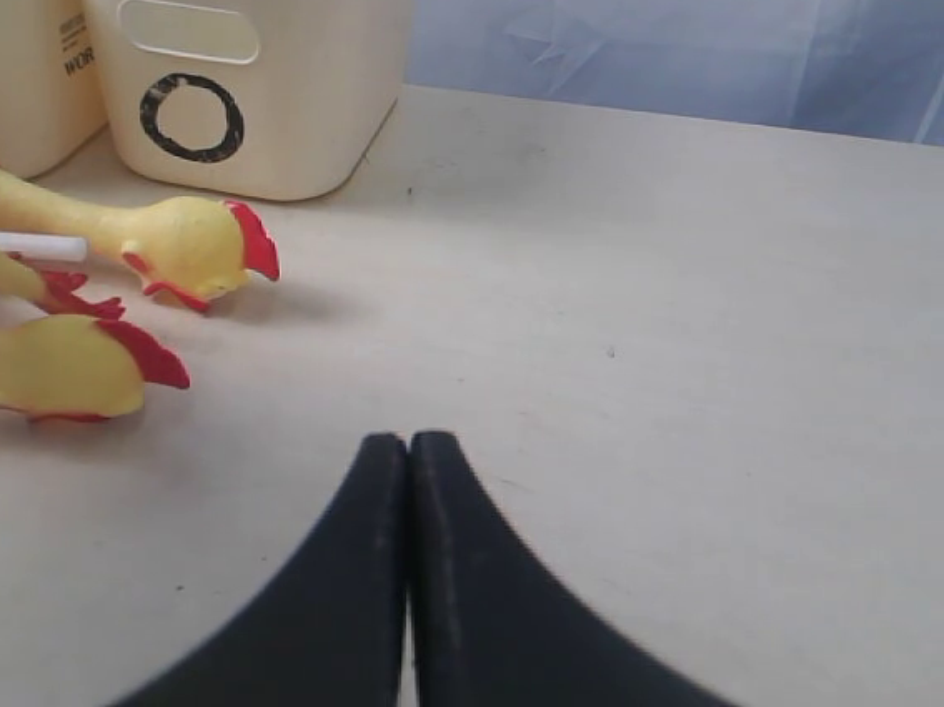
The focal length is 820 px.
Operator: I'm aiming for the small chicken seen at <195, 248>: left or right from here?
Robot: In the photo, the small chicken seen at <195, 248> is found to the left of the gripper.
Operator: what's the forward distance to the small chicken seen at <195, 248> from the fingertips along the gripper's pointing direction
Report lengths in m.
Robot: Projected onto the approach axis, the distance from the fingertips to the small chicken seen at <195, 248> comes to 0.27 meters.
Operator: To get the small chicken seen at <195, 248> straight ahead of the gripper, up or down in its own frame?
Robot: In the gripper's frame, the vertical direction toward the small chicken seen at <195, 248> is down.
